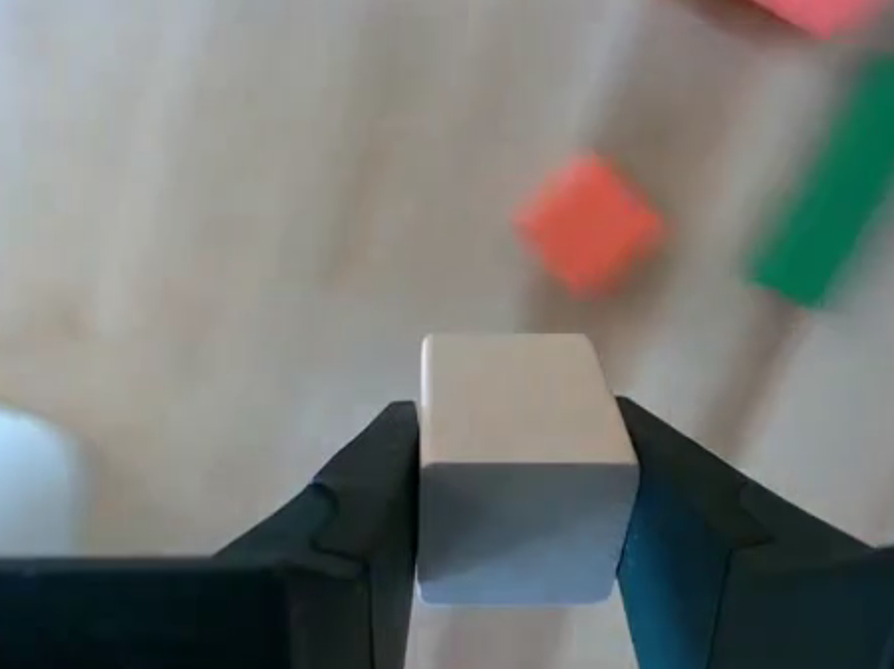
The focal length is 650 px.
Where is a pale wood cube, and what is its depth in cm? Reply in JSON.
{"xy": [527, 465], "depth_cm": 8.3}
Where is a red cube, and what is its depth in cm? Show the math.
Position in the image: (589, 221)
Edges: (545, 268), (633, 184)
Size in pixels = √((633 − 545)² + (268 − 184)²) = 122 px
Actual size ≈ 3.4 cm
Depth = focal length × actual size ÷ size in pixels = 650 × 3.4 ÷ 122 = 18.1 cm
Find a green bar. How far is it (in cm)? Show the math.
Position in the image: (851, 175)
Edges: (818, 157), (884, 198)
Size in pixels = √((884 − 818)² + (198 − 157)²) = 78 px
Actual size ≈ 2.2 cm
Depth = focal length × actual size ÷ size in pixels = 650 × 2.2 ÷ 78 = 18.3 cm
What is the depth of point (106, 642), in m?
0.036
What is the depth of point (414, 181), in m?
0.213
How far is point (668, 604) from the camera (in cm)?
7.7
